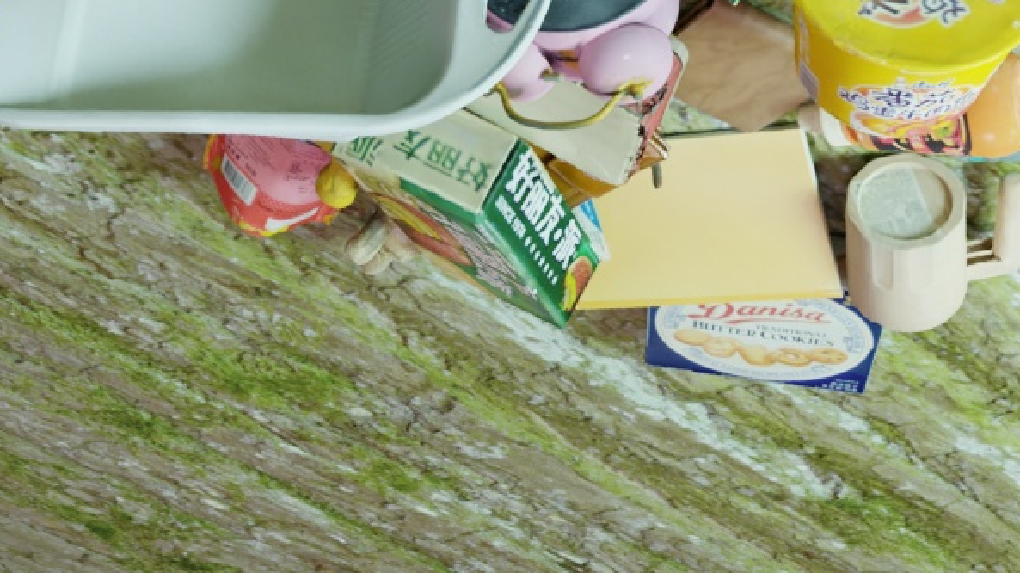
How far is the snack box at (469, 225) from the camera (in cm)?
105.6
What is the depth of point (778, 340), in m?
1.209
